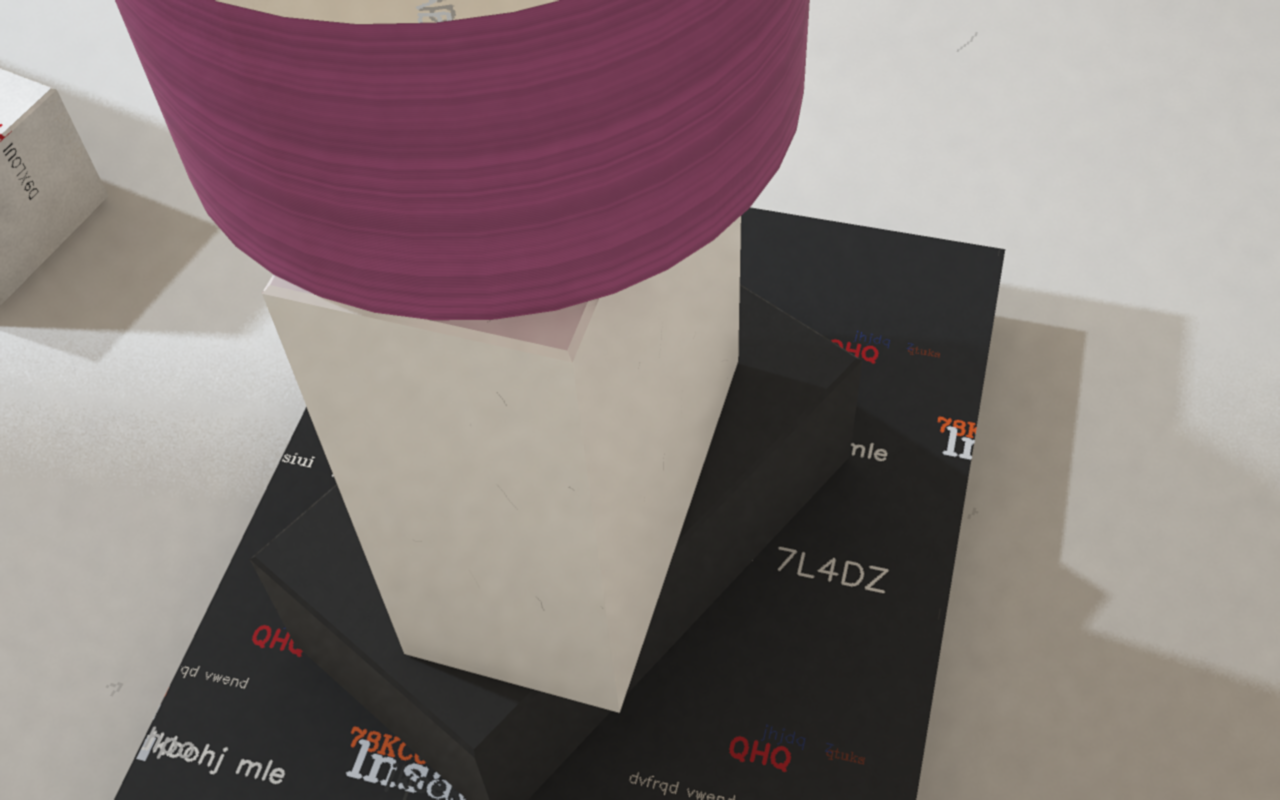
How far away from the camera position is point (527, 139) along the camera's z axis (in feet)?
0.442

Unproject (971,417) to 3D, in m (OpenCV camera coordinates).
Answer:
(0.068, 0.004, 0.296)

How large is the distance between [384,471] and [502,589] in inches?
1.10

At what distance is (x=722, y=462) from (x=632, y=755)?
5.5cm

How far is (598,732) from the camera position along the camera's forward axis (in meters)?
0.259

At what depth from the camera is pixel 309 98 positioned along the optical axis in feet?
0.430

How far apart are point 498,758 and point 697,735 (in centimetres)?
4.3

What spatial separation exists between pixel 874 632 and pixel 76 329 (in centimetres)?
20.5

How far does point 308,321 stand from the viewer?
0.529 ft

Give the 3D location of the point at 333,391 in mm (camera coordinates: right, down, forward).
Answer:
(-36, -1, 172)

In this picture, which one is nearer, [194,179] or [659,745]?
[194,179]

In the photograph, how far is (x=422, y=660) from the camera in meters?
0.232

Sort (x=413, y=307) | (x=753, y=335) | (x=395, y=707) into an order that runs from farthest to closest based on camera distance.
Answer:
(x=753, y=335)
(x=395, y=707)
(x=413, y=307)

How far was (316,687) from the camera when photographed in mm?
267

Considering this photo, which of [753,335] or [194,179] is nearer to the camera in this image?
[194,179]

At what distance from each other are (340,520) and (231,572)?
4.6cm

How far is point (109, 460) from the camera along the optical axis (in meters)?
0.325

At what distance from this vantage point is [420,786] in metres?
0.255

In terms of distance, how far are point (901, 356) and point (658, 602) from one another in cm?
8.8

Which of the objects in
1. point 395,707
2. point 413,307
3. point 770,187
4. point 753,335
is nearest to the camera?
point 413,307

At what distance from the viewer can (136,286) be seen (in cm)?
35.5

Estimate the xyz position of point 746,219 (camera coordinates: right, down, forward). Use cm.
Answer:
(2.4, -4.1, 33.0)

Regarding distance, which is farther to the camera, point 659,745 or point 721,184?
point 659,745
